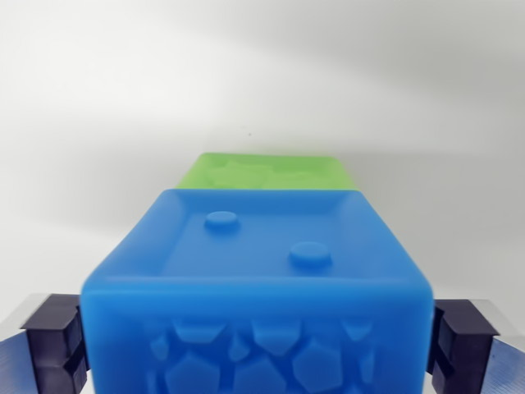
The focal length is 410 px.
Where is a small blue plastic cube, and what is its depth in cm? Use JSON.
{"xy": [235, 291], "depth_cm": 6.9}
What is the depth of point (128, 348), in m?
0.071
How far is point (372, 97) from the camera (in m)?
0.157
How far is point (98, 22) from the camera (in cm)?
15.0
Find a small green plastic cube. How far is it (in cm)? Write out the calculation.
Location: (216, 170)
Opposite edges: (190, 170), (345, 172)
Size in the image = √((345 - 190)² + (172 - 170)²) = 155 px
Physical size ≈ 5.5 cm
Distance = focal length × physical size / size in the image = 410 × 5.5 / 155 = 14.5 cm
